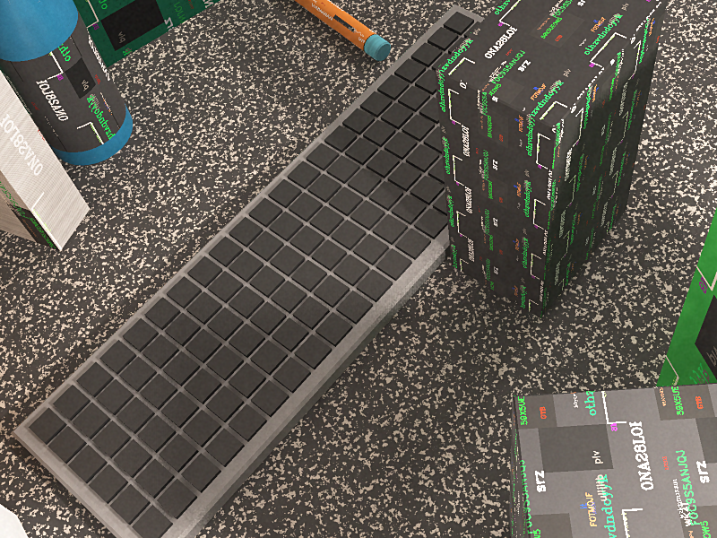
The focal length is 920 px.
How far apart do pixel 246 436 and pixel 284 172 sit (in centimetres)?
19.1

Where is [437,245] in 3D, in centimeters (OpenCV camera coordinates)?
(5.0, -1.5, 57.8)

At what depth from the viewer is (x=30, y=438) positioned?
1.784ft

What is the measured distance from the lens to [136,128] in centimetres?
68.4

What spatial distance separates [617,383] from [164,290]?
284 mm

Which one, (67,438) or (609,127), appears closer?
(609,127)

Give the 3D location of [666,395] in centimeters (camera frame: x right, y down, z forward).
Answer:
(11.7, 4.8, 34.9)

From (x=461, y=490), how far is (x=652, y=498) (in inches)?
7.46

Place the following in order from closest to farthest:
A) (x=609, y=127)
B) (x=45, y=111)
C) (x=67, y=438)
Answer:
(x=609, y=127), (x=67, y=438), (x=45, y=111)

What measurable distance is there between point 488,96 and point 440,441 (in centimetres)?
20.5

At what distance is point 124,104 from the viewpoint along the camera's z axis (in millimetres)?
673

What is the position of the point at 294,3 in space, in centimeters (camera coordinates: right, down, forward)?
(-5.1, -21.3, 73.4)

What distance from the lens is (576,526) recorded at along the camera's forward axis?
32.7cm

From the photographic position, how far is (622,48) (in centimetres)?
42.8

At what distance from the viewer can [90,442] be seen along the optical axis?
1.763 feet

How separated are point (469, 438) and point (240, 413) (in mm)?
132

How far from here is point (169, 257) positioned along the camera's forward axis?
0.618m

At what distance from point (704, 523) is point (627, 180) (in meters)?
0.277

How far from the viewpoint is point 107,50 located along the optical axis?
3.366 feet

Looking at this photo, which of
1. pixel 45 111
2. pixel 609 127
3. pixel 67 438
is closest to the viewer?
pixel 609 127

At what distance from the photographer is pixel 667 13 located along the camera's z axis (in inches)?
26.62

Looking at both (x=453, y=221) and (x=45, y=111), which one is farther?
(x=45, y=111)

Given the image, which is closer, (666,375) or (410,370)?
(666,375)
